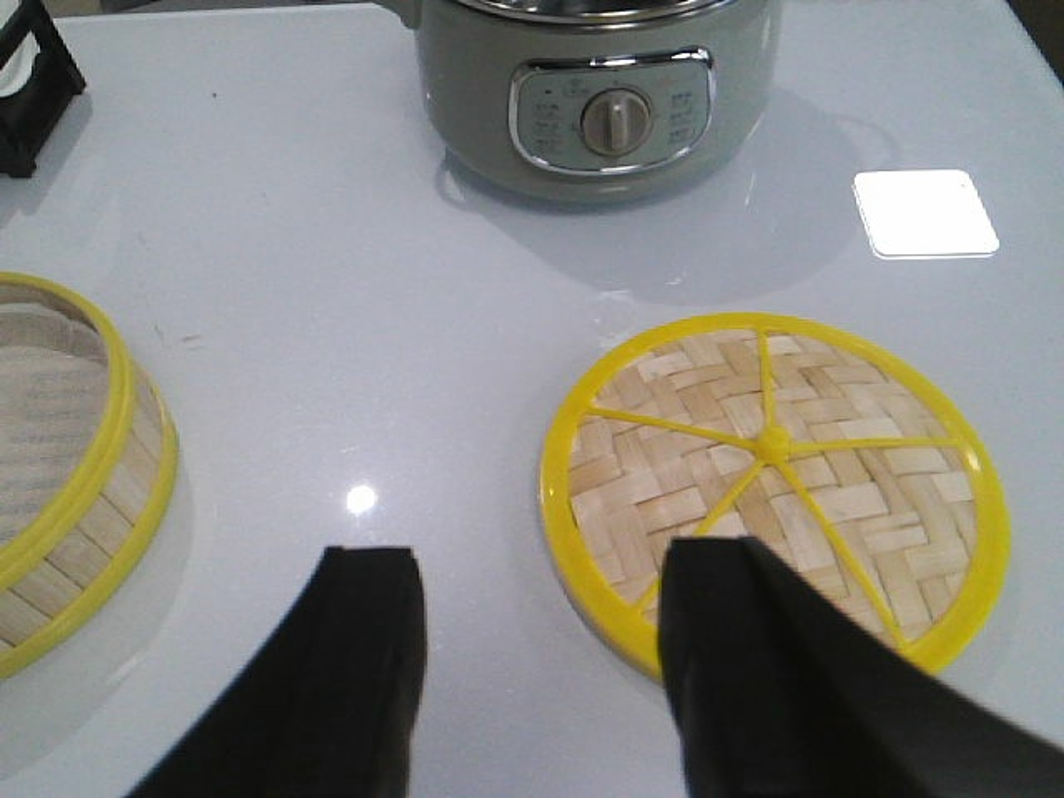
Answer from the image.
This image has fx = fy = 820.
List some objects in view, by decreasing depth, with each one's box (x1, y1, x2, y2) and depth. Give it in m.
black plastic object: [0, 0, 86, 178], 0.625 m
round bamboo basket: [540, 314, 1009, 677], 0.394 m
round bamboo basket: [0, 273, 178, 678], 0.376 m
black plastic object: [658, 539, 1064, 798], 0.084 m
black plastic object: [130, 549, 426, 798], 0.080 m

